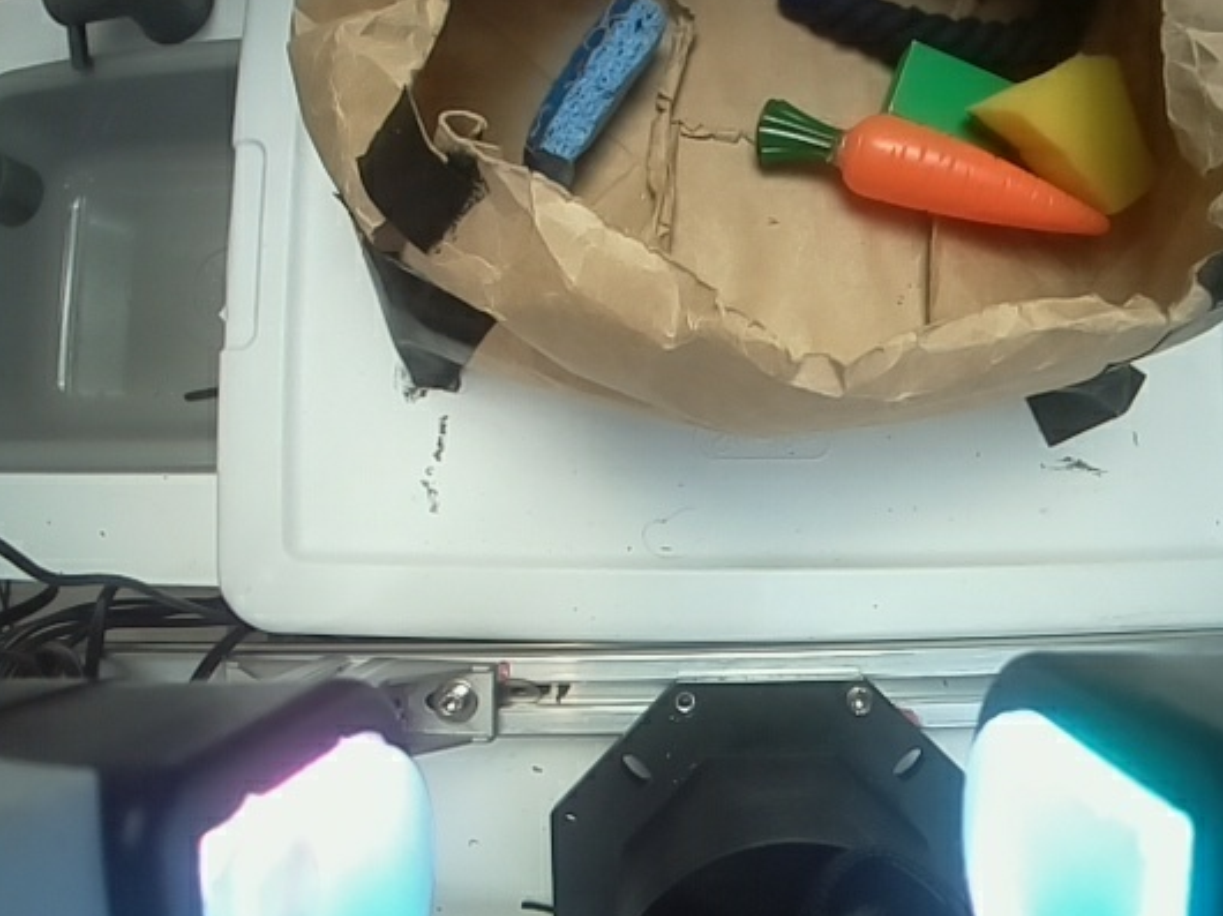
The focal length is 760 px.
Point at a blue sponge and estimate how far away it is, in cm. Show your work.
Location: (598, 77)
Edges: (566, 61), (624, 99)
Apparent size = sqrt((624 - 566)**2 + (99 - 61)**2) = 69 px
True size ~ 2.4 cm
Distance = focal length * true size / apparent size = 760 * 2.4 / 69 = 26.4 cm
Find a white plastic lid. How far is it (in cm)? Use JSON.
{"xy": [776, 520], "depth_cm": 28.3}
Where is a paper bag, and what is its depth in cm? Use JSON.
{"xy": [661, 310], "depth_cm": 16.0}
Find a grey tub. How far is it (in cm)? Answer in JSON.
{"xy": [84, 266], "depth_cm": 31.0}
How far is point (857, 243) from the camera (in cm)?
29.0
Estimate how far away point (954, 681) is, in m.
0.28
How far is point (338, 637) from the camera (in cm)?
28.8
